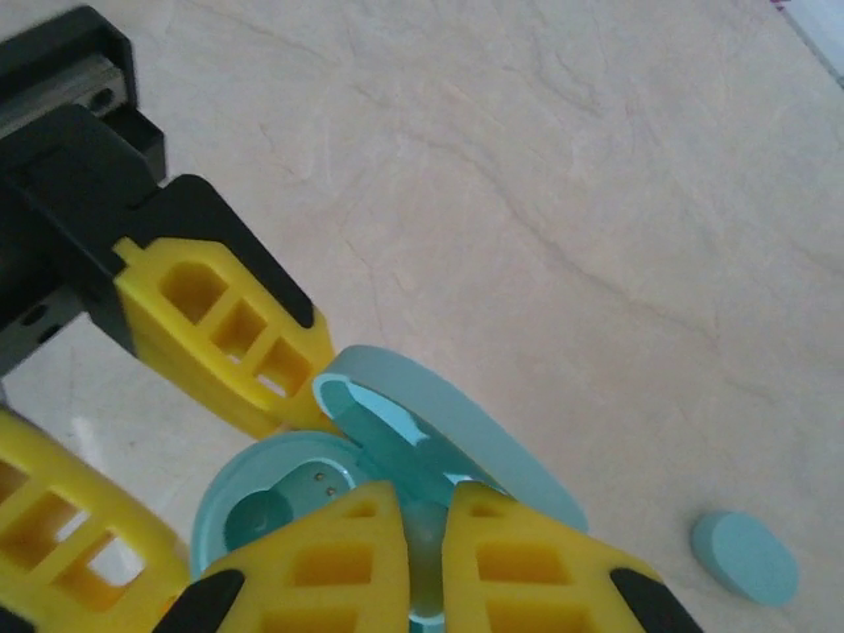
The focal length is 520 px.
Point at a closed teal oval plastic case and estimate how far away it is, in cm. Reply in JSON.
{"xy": [745, 558], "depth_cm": 31.0}
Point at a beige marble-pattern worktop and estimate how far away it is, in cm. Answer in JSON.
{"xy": [595, 199], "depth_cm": 40.1}
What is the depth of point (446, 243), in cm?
37.4
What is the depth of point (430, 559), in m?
0.08
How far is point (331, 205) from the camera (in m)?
0.37
